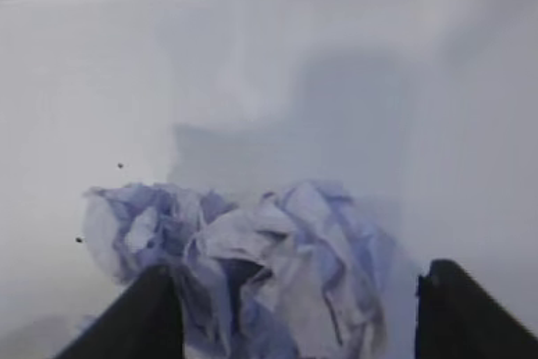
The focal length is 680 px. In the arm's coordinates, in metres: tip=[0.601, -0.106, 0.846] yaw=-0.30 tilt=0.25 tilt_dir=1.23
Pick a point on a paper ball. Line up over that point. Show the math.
Paper ball: at (257, 319)
Going straight down, the gripper lands at: (296, 282)
Gap right in the image ≈ -0.008 m
Gap up in the image ≈ -0.013 m
Image right, in the arm's axes = (cos(yaw), sin(yaw)) = (cos(-0.30), sin(-0.30)) = (0.955, -0.296)
Image up, in the arm's axes = (-sin(yaw), cos(yaw)) = (0.296, 0.955)
Move = gap right × image right + gap up × image up = -0.008 × (0.955, -0.296) + (-0.013) × (0.296, 0.955) = (-0.011, -0.010) m
Goal = tip + move = (0.601, -0.106) + (-0.011, -0.010) = (0.590, -0.116) m
Length of the move = √((-0.011)² + (-0.010)²) = 0.015 m
Lined up already (within 0.02 m)? 0.015 < 0.02, so yes
